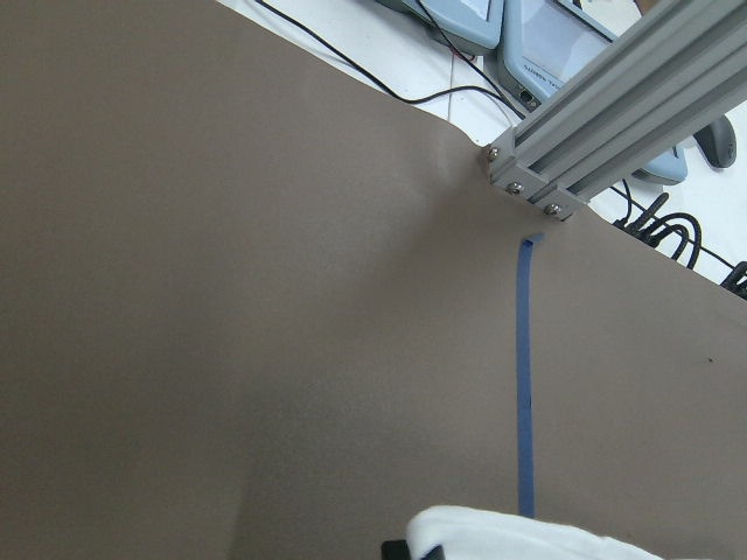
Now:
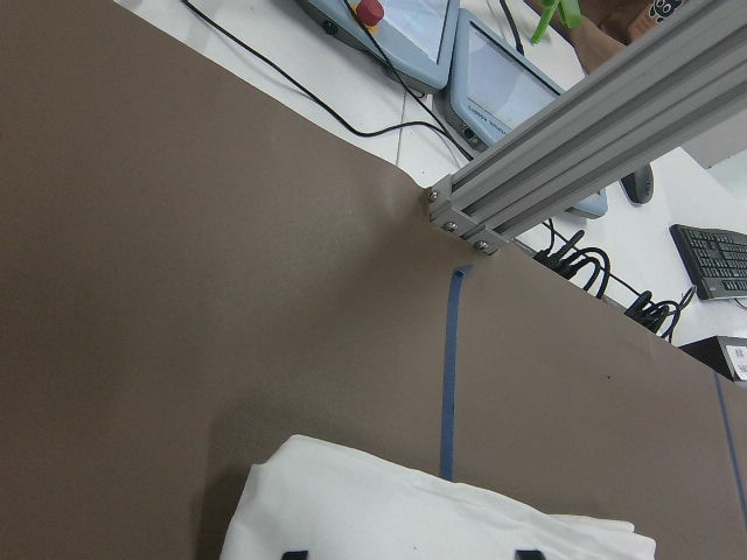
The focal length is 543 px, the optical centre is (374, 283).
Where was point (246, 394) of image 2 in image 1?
[280, 391]
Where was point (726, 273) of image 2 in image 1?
out of view
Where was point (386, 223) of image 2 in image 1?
[440, 187]
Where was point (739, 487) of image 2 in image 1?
out of view
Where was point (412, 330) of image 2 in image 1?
[476, 310]
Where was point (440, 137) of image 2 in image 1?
[494, 101]
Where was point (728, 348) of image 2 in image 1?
out of view
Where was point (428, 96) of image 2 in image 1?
[479, 58]
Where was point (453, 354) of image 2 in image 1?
[526, 337]
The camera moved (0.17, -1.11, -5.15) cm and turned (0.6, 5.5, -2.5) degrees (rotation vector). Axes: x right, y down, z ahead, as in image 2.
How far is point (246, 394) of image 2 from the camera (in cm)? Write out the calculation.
In image 1: (280, 391)
Lens distortion: small
Corrected for the turn = (280, 391) rotated by (-0.6, -5.5, 2.5) degrees = (220, 394)
Shift in x = 220 - 246 = -26 px
Pixels from centre = 220 - 374 = -154 px
Depth = (focal length × move right - pixels from centre × move ahead) / shift = (543 × 0.17 - (-154) × (-5.15)) / (-26) = (92.31 - 793.1) / (-26) = -700.79 / (-26) = 27.0 cm
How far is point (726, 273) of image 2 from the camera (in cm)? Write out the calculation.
In image 1: out of view, so can't triangulate
Depth by eye ≈ 103.0 cm
